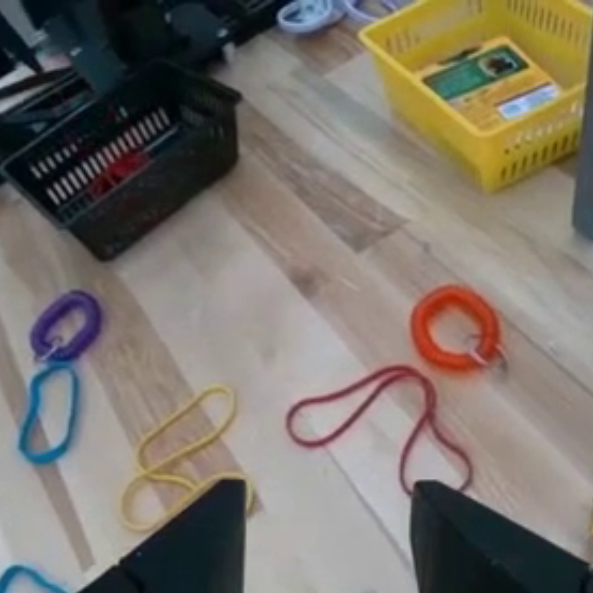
Query: If this photo were printed and then turned round through a half circle, which side would the orange coil be on, left or right?
Result: Left.
Query: If the orange coil slid sideways at a constant speed, which way, left or right, would get it out of the photo sooner?
Result: Right.
Query: Could the robot's hand more easily wrap fully around the black slotted basket at (x=108, y=140) than around the orange coil?
Result: No.
Query: If the arm's fingers were set just wide enough for the black slotted basket at (x=108, y=140), would they be too narrow for the orange coil?
Result: No.
